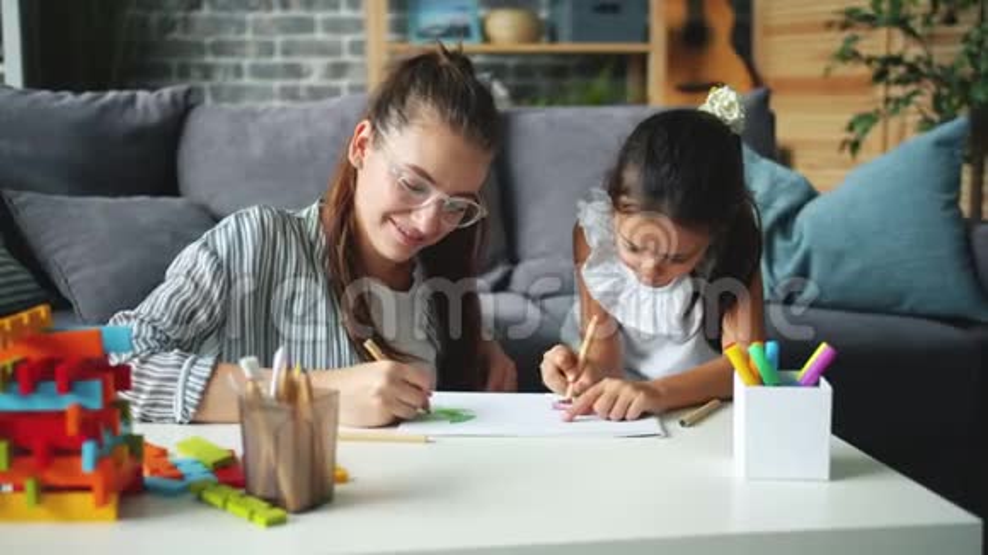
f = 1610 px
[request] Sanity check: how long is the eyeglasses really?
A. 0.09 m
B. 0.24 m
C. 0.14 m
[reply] C
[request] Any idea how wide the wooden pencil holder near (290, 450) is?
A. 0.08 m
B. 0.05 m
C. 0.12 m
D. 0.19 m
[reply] A
